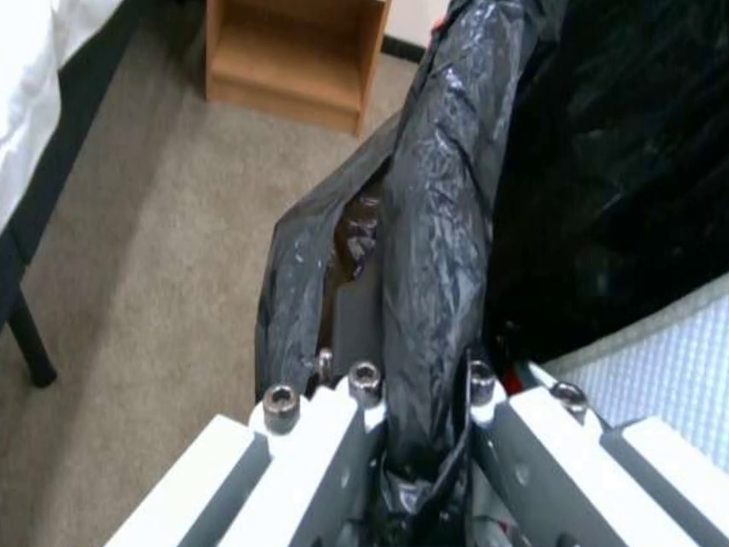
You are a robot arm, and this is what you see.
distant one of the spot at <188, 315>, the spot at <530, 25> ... the spot at <188, 315>
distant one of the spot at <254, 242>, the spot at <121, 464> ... the spot at <254, 242>
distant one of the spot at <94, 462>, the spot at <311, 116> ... the spot at <311, 116>
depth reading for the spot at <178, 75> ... 1003 mm
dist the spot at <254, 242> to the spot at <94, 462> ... 391 mm
